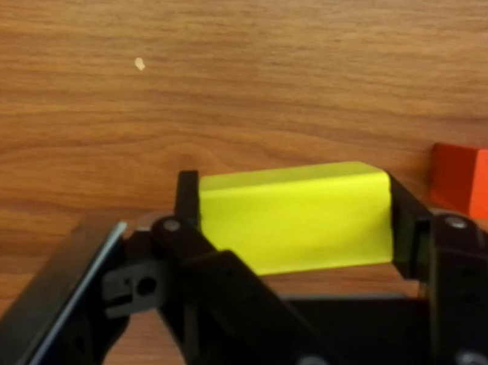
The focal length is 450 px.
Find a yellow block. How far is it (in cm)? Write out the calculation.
Pixel: (298, 222)
Endpoints: (292, 167), (302, 271)
Size in pixels = sqrt((302 - 292)**2 + (271 - 167)**2) = 104 px
Real size ~ 3.5 cm
Depth = focal length * real size / size in pixels = 450 * 3.5 / 104 = 15.1 cm
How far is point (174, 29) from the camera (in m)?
0.212
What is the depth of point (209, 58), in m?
0.214
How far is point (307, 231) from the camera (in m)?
0.146
